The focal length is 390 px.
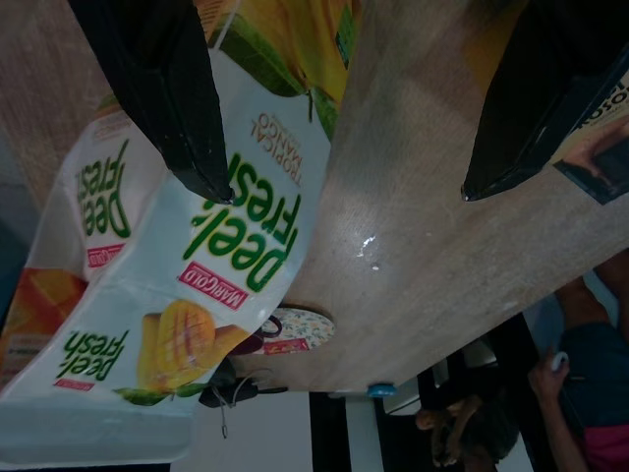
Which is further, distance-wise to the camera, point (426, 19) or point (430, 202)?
point (430, 202)

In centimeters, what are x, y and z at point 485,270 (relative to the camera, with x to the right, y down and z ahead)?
(21.2, 3.6, 48.0)

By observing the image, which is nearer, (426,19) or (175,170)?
(175,170)

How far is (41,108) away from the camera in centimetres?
26.5

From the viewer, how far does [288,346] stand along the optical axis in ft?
2.054

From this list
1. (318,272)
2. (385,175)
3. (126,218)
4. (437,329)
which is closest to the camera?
(126,218)

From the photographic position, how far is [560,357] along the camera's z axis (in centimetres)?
101.9

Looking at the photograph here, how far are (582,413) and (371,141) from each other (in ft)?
3.619

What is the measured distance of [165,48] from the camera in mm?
66

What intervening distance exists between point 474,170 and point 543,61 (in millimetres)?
39

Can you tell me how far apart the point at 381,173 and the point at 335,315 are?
283mm

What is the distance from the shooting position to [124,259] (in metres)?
0.122

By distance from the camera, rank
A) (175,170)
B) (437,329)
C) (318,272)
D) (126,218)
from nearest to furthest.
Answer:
(175,170) < (126,218) < (318,272) < (437,329)

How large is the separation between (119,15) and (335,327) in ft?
1.865

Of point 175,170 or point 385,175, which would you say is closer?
point 175,170

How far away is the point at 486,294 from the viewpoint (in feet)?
1.758

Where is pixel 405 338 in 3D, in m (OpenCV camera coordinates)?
(0.155, 0.164, 0.655)

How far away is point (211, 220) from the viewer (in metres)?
0.129

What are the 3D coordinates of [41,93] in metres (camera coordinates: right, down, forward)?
(-0.181, -0.098, 0.256)

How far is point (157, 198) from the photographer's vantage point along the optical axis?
0.395 feet

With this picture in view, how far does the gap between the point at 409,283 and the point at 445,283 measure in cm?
5.1

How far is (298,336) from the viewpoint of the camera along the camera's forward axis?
596 mm

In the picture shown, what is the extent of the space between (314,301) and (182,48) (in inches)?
18.17
